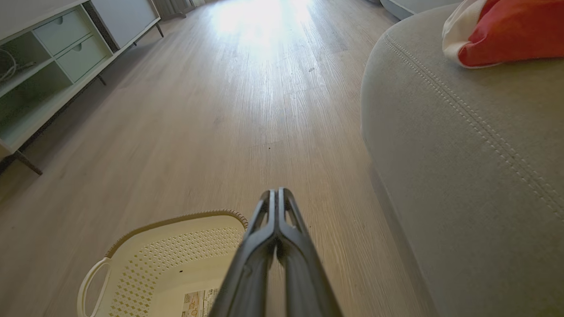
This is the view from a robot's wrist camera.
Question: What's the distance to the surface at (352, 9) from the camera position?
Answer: 160.5 cm

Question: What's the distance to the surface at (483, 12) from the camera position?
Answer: 21.1 cm

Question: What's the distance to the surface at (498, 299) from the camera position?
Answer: 20.2 cm

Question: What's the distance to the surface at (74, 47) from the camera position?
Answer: 130.0 cm

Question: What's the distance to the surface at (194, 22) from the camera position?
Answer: 250.9 cm

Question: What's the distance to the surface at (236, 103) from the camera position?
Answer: 107.0 cm

